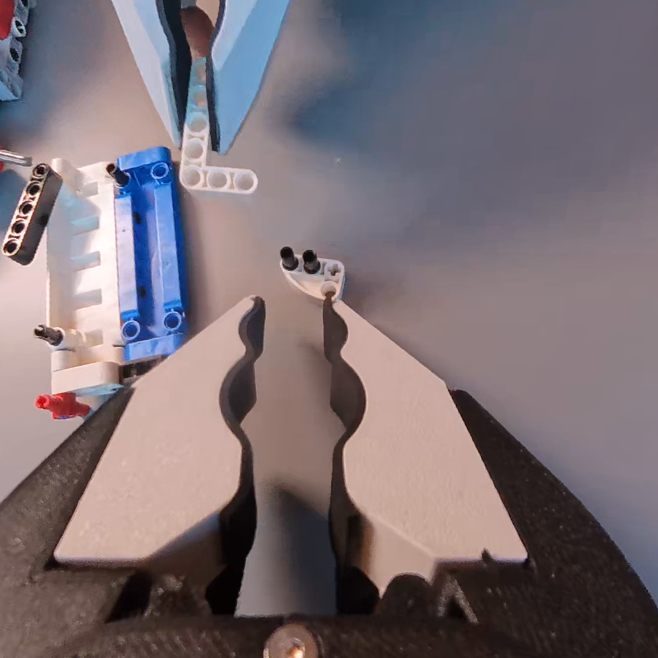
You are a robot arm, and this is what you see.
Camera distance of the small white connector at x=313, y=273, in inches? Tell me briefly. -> The small white connector at x=313, y=273 sits about 6.3 in away.
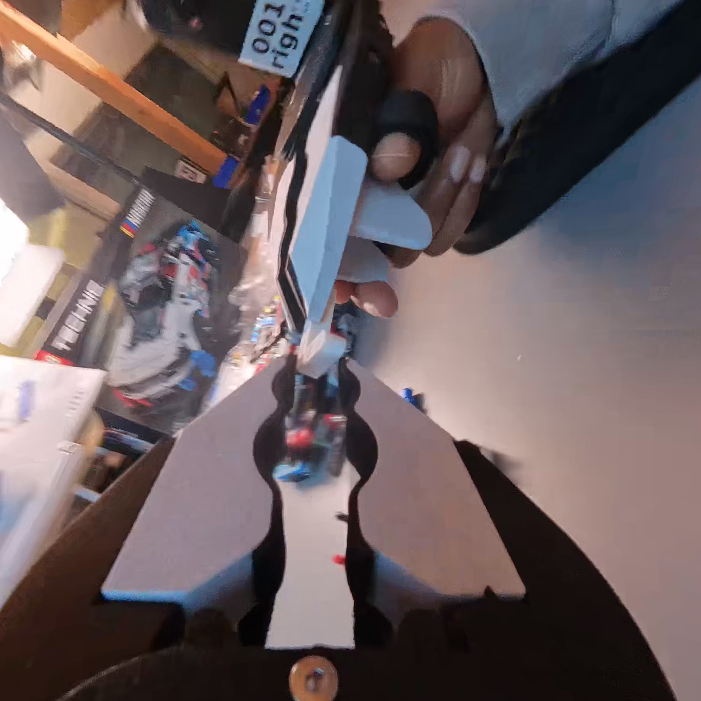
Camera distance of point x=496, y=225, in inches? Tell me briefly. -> Point x=496, y=225 sits about 10.5 in away.
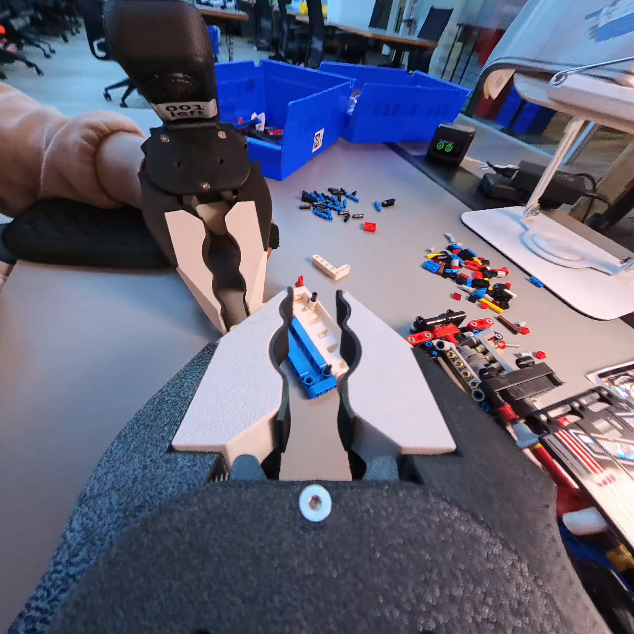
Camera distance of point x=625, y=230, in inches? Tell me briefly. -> Point x=625, y=230 sits about 81.4 in away.
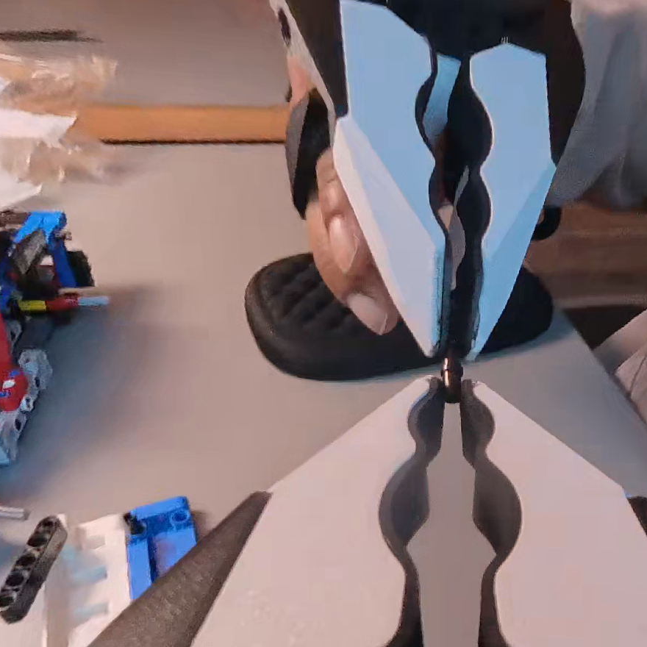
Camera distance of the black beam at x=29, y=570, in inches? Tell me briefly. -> The black beam at x=29, y=570 sits about 8.3 in away.
